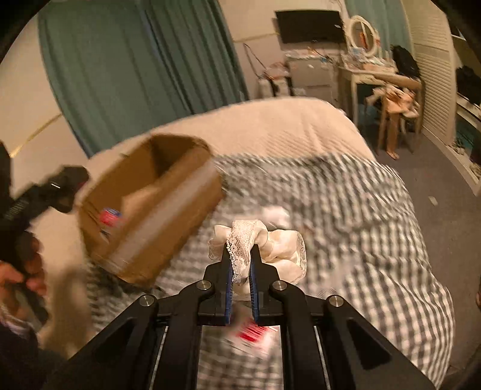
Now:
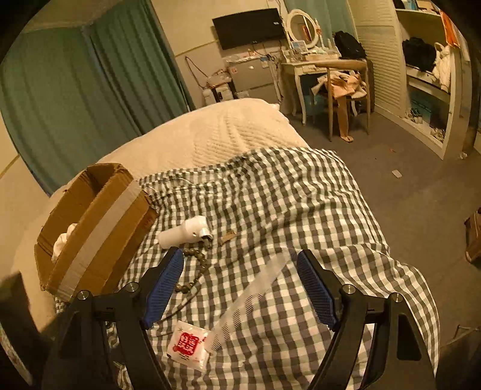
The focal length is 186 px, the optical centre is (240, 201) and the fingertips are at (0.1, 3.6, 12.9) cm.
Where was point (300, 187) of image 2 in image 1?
[372, 198]
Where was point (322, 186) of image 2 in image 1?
[388, 202]
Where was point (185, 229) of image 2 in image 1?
[263, 217]
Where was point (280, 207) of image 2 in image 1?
[354, 213]
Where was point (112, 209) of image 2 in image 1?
[186, 184]
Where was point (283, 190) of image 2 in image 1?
[357, 198]
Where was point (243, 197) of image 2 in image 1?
[320, 196]
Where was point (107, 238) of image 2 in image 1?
[175, 212]
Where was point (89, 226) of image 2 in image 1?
[159, 198]
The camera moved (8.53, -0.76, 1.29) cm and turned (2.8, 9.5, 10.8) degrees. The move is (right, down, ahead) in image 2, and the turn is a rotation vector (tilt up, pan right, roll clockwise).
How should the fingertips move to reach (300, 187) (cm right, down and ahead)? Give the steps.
Same point in image 1: (372, 198)
Lens distortion: too large to triangulate
Estimated depth ≈ 29.2 cm
Right of the camera ≈ 9.9 cm
Down from the camera ≈ -2.3 cm
From the fingertips = (right, down, depth) - fingertips = (9.9, -2.3, 29.2) - (0.1, 3.6, 12.9) = (9.8, -5.9, 16.3) cm
Between the fingers? no
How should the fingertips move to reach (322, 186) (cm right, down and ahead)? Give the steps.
Same point in image 1: (388, 202)
Lens distortion: too large to triangulate
Estimated depth ≈ 28.5 cm
Right of the camera ≈ 13.5 cm
Down from the camera ≈ -2.4 cm
From the fingertips = (right, down, depth) - fingertips = (13.5, -2.4, 28.5) - (0.1, 3.6, 12.9) = (13.4, -6.0, 15.6) cm
Between the fingers? no
